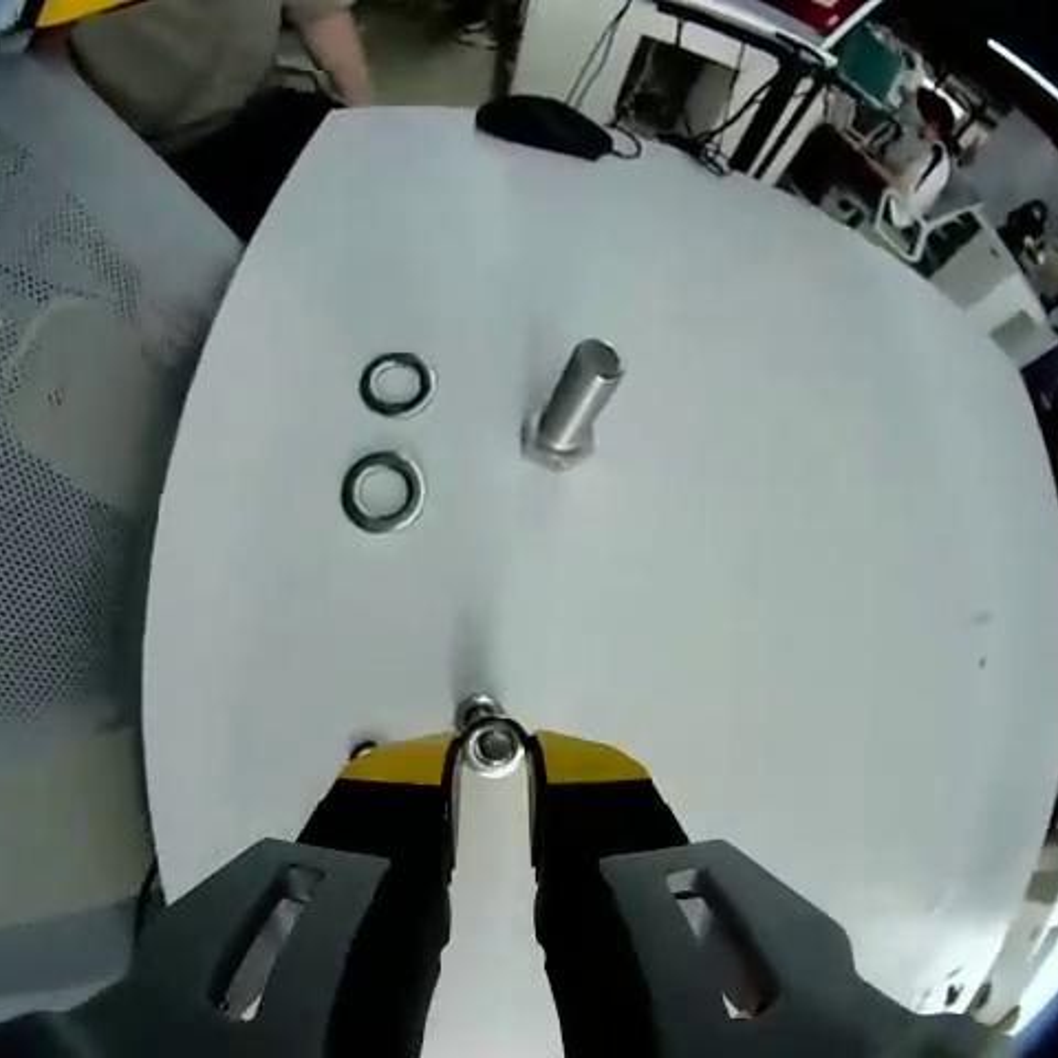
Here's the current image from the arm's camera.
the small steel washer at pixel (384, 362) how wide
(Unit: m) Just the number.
0.036
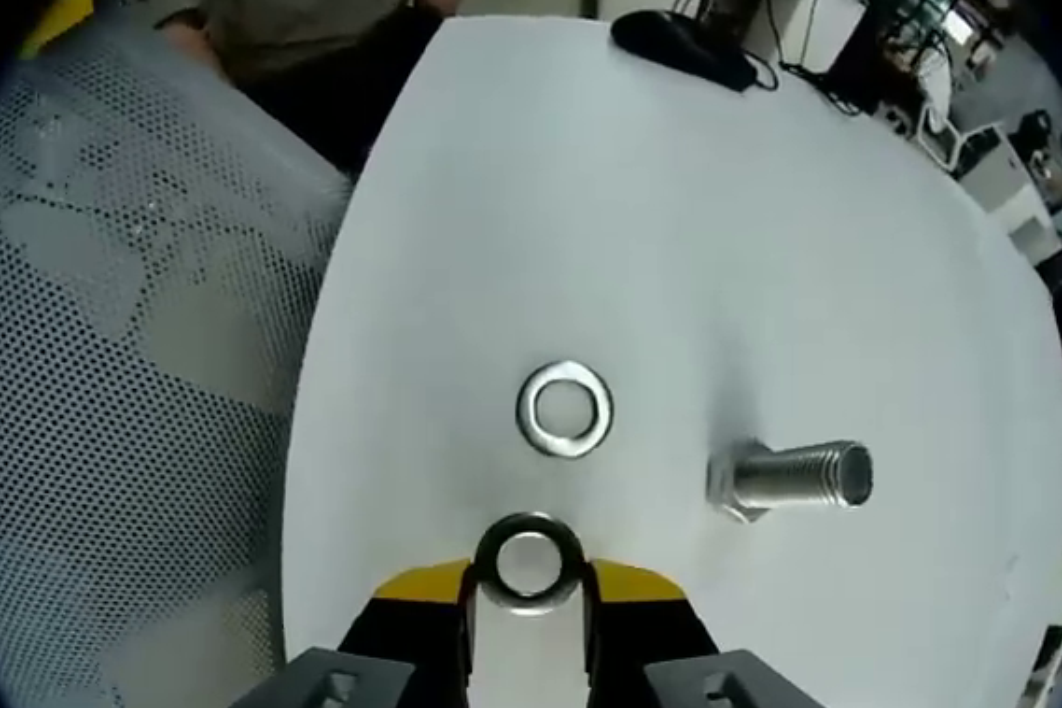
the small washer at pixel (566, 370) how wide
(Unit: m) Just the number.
0.036
